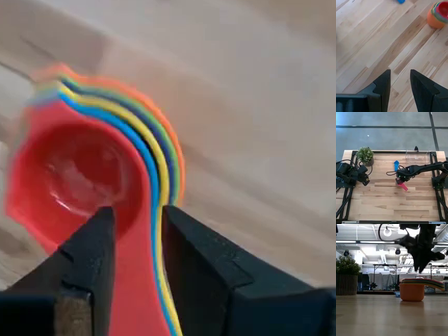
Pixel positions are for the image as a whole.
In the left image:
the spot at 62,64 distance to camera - 19.2 cm
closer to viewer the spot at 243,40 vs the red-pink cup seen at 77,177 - the red-pink cup seen at 77,177
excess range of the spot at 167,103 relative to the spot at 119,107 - 5.7 cm
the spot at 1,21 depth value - 18.6 cm
